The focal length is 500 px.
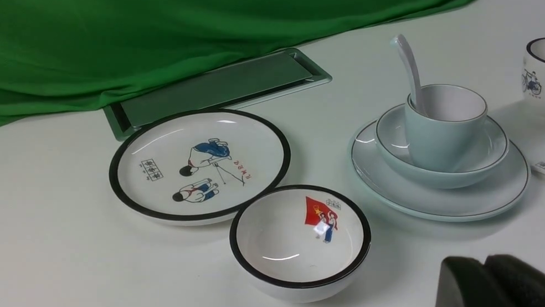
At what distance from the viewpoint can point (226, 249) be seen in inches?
18.44

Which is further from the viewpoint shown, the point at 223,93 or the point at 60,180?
the point at 223,93

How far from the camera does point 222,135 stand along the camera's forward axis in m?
0.597

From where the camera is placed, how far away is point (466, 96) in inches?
19.58

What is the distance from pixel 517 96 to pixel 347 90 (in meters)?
0.219

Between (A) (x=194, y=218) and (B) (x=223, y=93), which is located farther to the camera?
(B) (x=223, y=93)

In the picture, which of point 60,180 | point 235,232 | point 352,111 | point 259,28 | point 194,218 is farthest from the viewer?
point 259,28

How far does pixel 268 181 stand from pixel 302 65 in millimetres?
271

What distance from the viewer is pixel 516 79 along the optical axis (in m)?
0.683

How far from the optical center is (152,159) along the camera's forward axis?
0.567m

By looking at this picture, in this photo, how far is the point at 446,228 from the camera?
47.6 cm

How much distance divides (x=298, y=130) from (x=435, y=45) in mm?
308

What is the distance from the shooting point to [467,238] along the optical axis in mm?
464

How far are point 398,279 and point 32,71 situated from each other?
51.0 cm

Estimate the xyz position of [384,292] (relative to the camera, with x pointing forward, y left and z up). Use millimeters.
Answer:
(421, -95, -118)

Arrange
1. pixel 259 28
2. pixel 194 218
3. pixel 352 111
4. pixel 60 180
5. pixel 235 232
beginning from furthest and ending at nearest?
pixel 259 28 → pixel 352 111 → pixel 60 180 → pixel 194 218 → pixel 235 232

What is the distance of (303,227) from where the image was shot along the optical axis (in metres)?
0.455

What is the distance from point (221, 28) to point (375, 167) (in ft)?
1.067

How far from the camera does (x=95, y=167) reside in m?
0.577

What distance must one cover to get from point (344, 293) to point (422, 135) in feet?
0.550

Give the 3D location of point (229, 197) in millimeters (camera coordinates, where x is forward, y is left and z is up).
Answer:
(514, 44, -45)

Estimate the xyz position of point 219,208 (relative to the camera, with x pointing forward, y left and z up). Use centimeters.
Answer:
(50.3, 5.4, -5.5)

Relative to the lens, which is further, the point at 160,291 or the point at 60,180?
the point at 60,180
